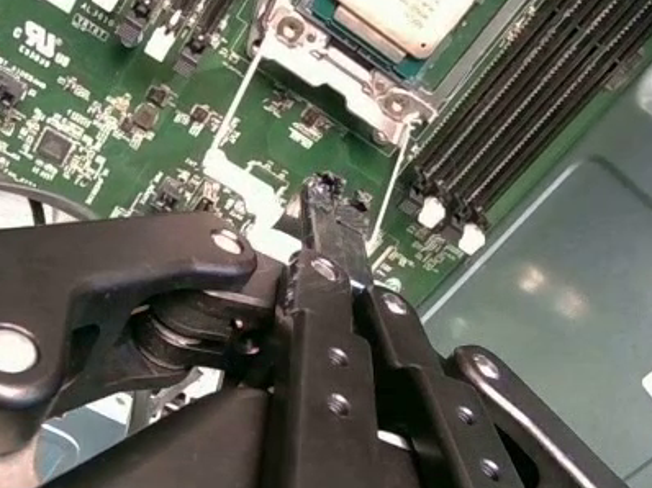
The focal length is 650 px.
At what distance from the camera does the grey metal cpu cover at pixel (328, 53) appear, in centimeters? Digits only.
22.4

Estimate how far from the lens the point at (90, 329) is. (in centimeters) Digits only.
9.1

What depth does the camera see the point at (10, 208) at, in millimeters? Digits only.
263

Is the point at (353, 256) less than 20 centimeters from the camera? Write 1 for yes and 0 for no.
1

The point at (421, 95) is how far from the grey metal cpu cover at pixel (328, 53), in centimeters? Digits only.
3.9

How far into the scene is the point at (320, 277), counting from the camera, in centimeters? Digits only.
12.2

